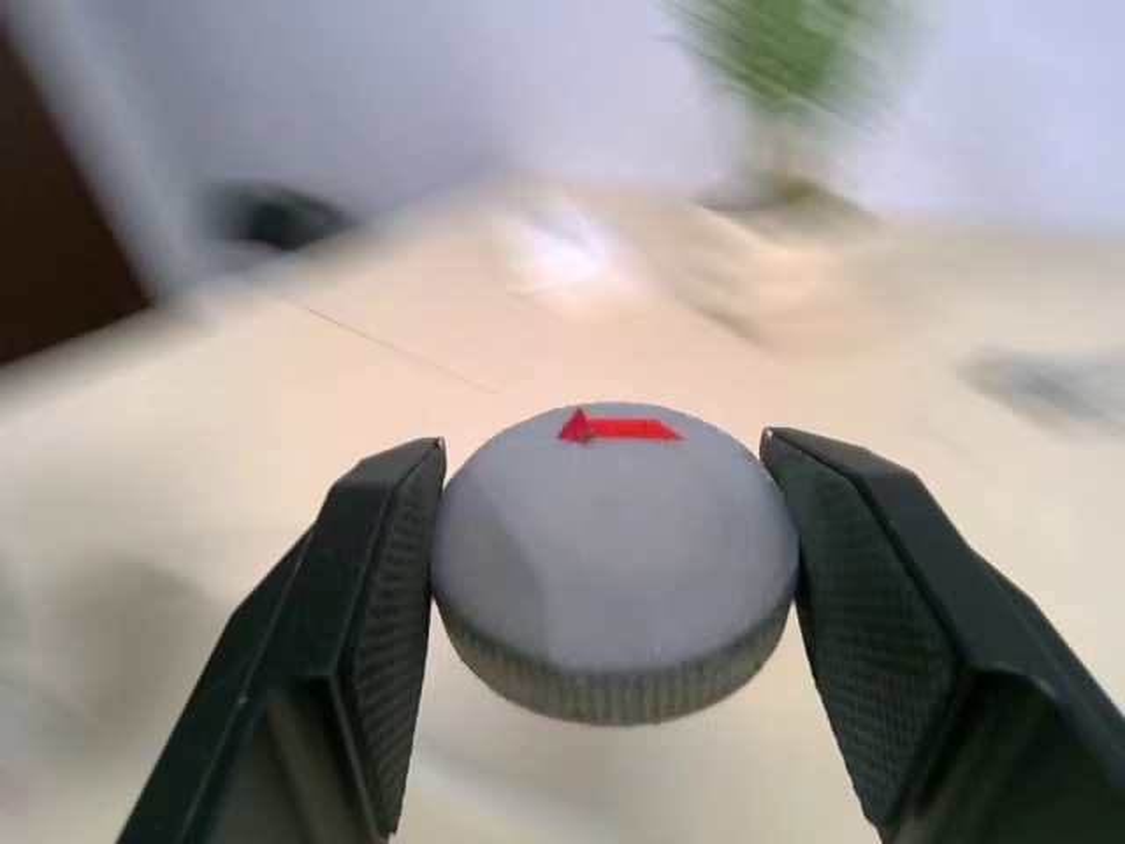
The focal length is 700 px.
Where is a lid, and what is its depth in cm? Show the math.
Position in the image: (612, 554)
Edges: (433, 564), (797, 564)
Span in the image = 797 - 433 = 364 px
Real span ≈ 4.4 cm
Depth = focal length · real span / span in the image = 700 · 4.4 / 364 = 8.5 cm
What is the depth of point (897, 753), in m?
0.064
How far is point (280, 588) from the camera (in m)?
0.065
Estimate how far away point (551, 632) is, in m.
0.074
